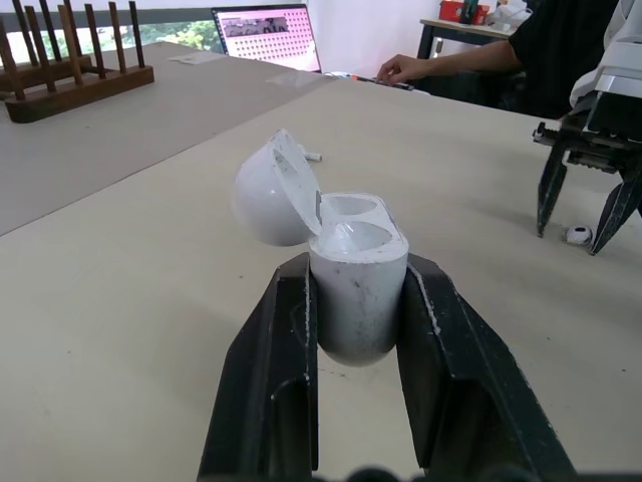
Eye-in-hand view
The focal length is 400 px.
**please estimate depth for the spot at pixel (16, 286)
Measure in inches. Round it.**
8

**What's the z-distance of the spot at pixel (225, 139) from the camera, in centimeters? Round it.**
38

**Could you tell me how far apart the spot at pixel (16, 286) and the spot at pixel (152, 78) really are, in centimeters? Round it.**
41

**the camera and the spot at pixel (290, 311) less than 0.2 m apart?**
yes

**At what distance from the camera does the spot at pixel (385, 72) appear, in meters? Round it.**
0.96

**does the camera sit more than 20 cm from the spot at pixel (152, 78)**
yes

